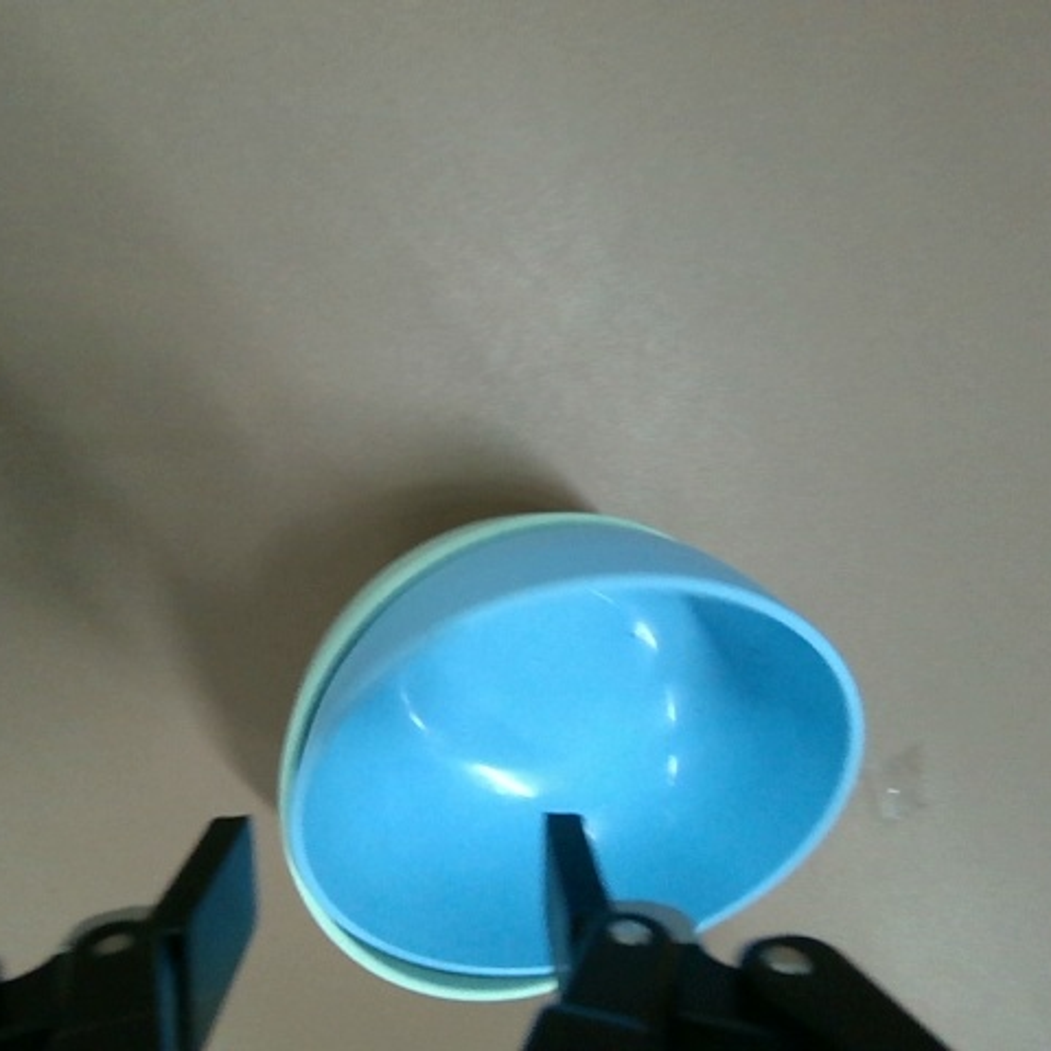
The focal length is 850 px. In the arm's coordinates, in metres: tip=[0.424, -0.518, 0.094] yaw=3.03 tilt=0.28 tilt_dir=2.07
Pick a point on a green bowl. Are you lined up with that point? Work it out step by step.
Green bowl: at (307, 706)
Going straight down, the gripper lands at: (363, 640)
Offset right in the picture ≈ -0.016 m
Offset up in the picture ≈ 0.009 m, ignoring height (the point only appears below the landing spot because of the viewpoint)
Picture right, in the arm's axes = (cos(yaw), sin(yaw)) = (cos(3.03), sin(3.03)) = (-0.994, 0.111)
Picture up, in the arm's axes = (-sin(yaw), cos(yaw)) = (-0.111, -0.994)
Move = offset right · picture right + offset up · picture up = -0.016 · (-0.994, 0.111) + 0.009 · (-0.111, -0.994) = (0.015, -0.011) m
Goal = tip + move = (0.424, -0.518) + (0.015, -0.011) = (0.439, -0.529) m
Length of the move = √(0.015² + (-0.011)²) = 0.019 m
Lined up (within 0.02 m)? 0.019 < 0.02, so yes
